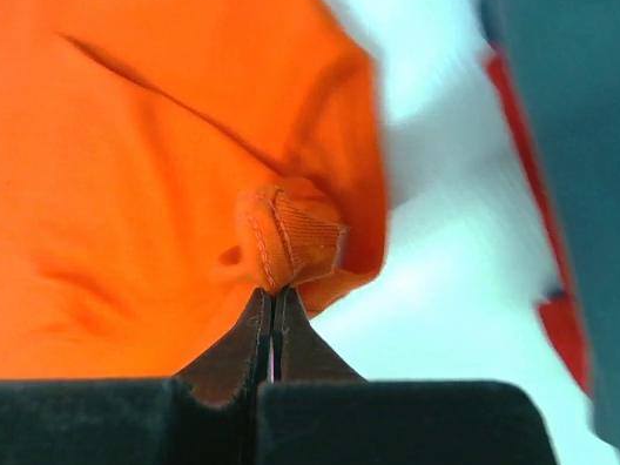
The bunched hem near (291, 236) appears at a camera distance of 0.145 metres.
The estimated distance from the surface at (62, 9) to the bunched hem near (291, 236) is 0.190 metres.
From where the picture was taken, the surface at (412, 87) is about 0.201 metres away.
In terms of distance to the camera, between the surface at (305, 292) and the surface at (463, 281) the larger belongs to the surface at (463, 281).
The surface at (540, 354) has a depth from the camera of 0.222 metres.
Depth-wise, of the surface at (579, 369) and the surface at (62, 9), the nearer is the surface at (579, 369).
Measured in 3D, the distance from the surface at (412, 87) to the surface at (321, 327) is 0.133 metres.
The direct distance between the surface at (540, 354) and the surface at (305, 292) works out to 0.134 metres.
